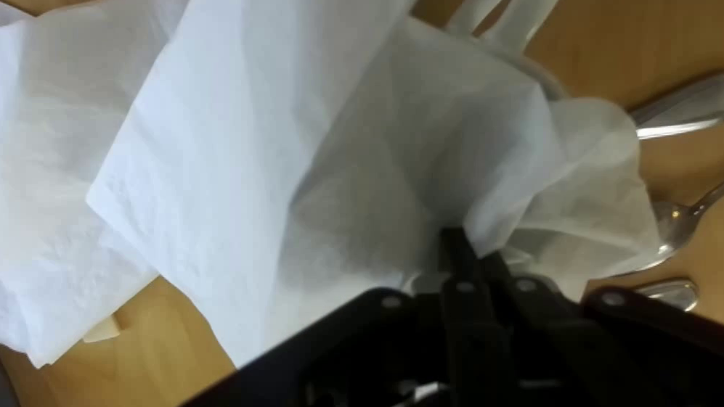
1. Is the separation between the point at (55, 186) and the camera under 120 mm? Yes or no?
no
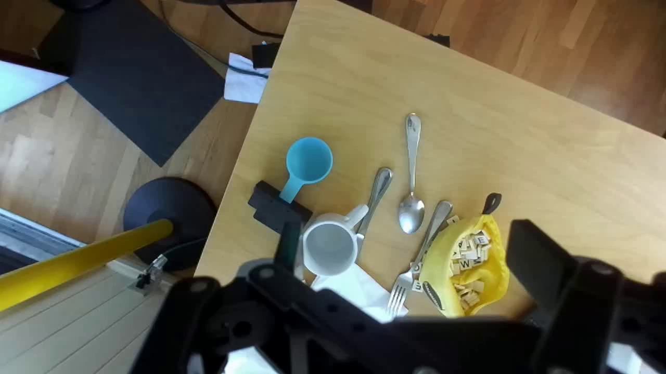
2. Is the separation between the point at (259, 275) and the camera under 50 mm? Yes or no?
no
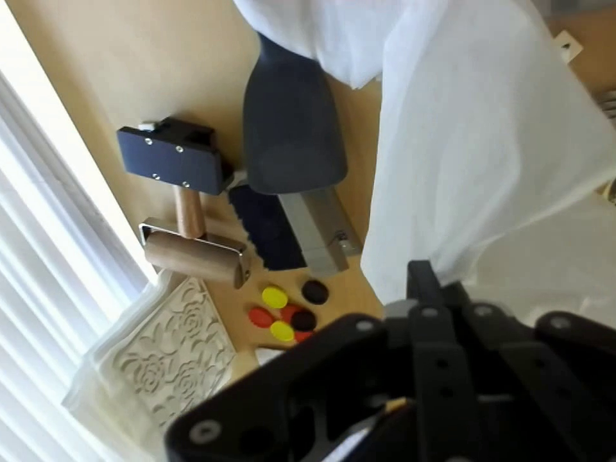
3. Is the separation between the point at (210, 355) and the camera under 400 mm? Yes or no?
no
